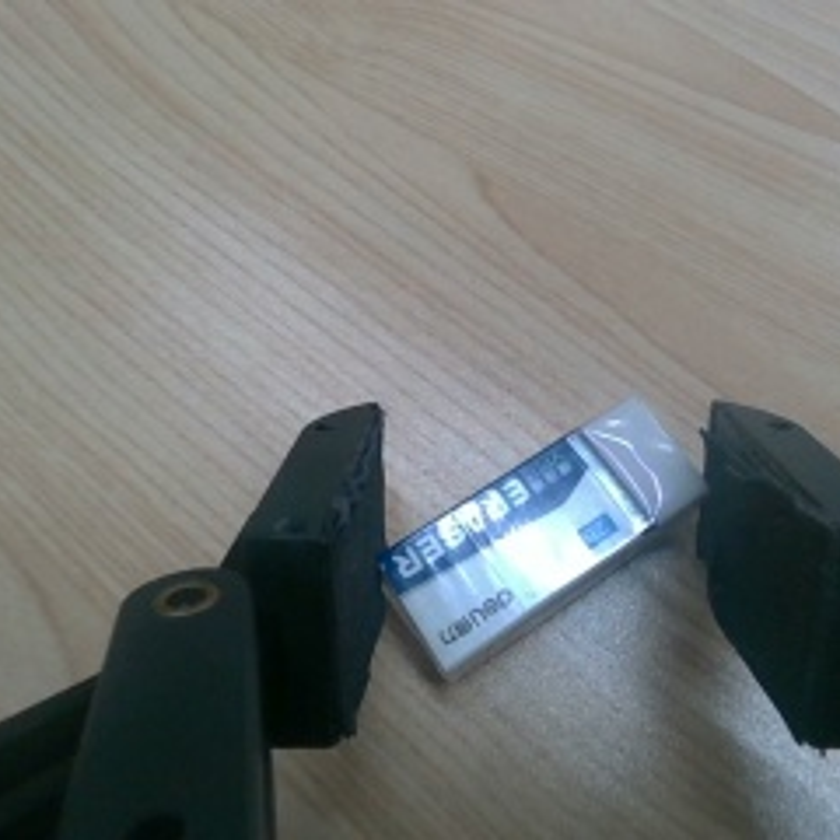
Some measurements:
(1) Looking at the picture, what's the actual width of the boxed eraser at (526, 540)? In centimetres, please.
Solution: ~1.6 cm
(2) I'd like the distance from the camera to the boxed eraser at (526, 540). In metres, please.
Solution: ~0.089 m
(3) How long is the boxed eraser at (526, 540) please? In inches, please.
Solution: ~1.5 in
